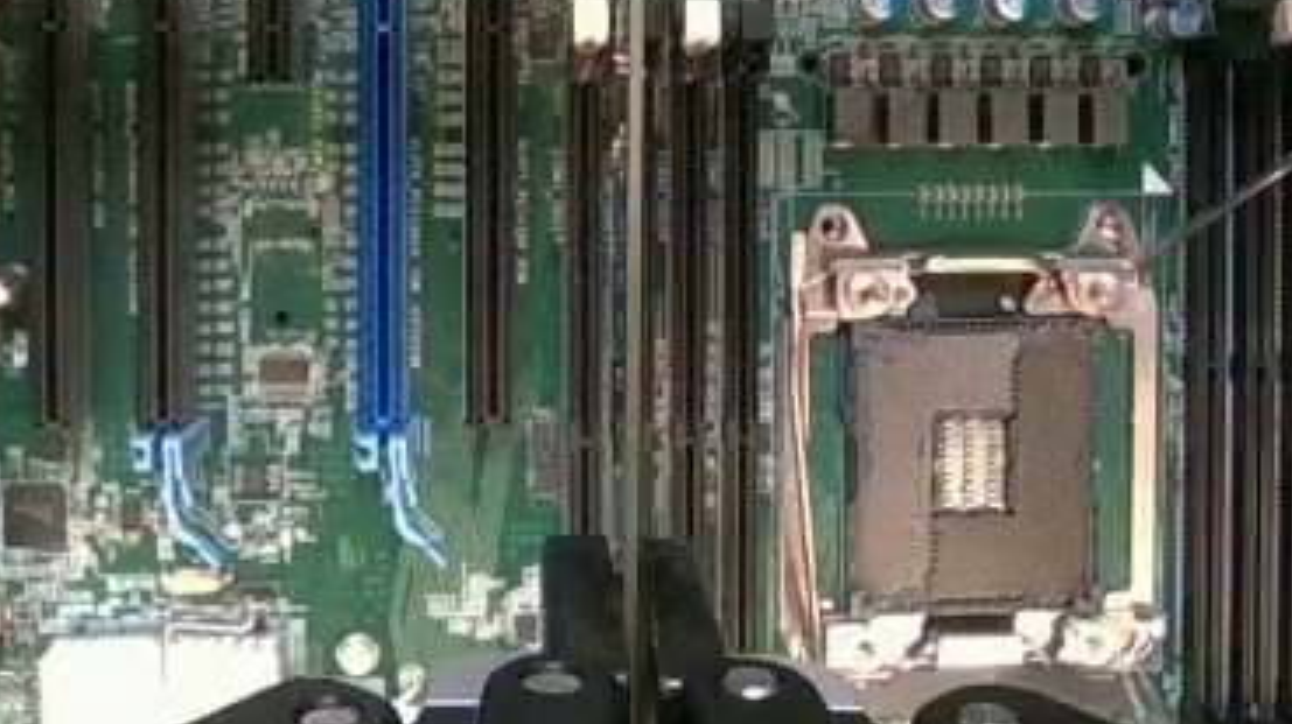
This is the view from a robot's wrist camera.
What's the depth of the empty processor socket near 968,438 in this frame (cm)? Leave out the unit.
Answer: 27.2
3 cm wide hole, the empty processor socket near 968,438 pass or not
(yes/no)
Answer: No.
